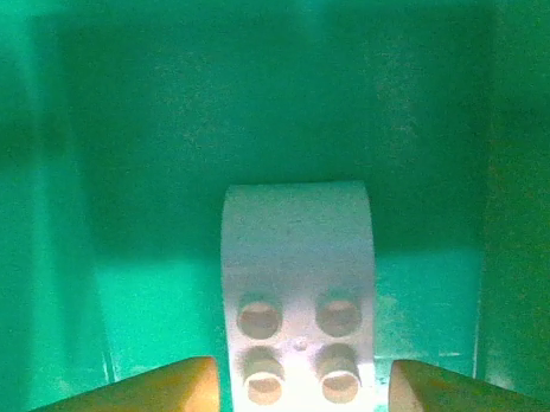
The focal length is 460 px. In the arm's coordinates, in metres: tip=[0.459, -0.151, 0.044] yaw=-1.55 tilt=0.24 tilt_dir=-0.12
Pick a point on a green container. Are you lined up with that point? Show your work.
Green container: at (110, 78)
Where the gripper would land: (301, 370)
Gap right in the image ≈ -0.042 m
Gap up in the image ≈ 0.061 m
Image right, in the arm's axes = (cos(yaw), sin(yaw)) = (cos(-1.55), sin(-1.55)) = (0.021, -1.000)
Image up, in the arm's axes = (-sin(yaw), cos(yaw)) = (1.000, 0.021)
Move = gap right × image right + gap up × image up = -0.042 × (0.021, -1.000) + 0.061 × (1.000, 0.021) = (0.060, 0.043) m
Goal = tip + move = (0.459, -0.151) + (0.060, 0.043) = (0.519, -0.108) m
Length of the move = √(0.060² + 0.043²) = 0.074 m
Lined up (within 0.02 m)? 0.074 ≥ 0.02, so no
